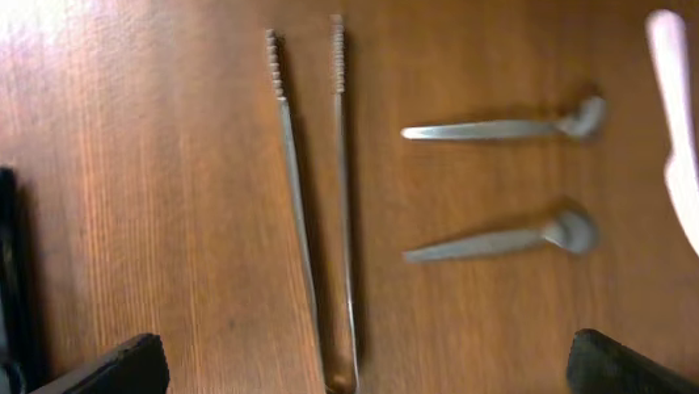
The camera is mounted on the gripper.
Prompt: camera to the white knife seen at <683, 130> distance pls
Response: about 281 mm

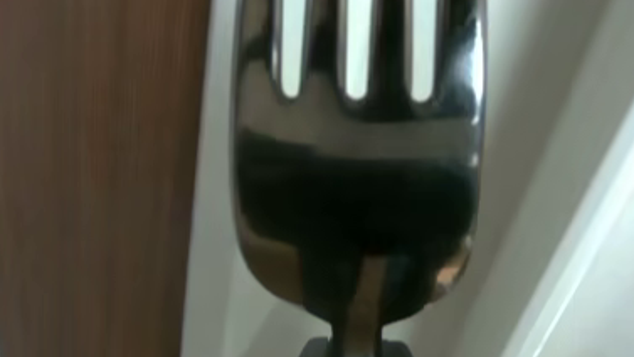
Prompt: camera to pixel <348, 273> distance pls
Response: about 85 mm

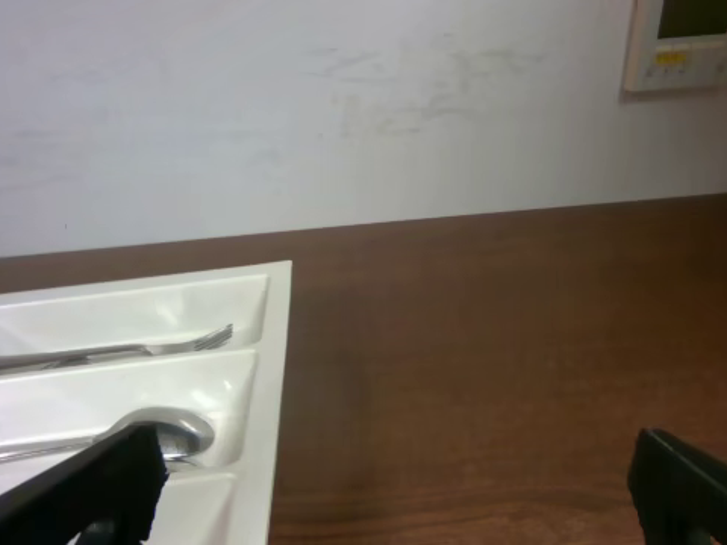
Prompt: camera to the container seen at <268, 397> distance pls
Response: about 295 mm

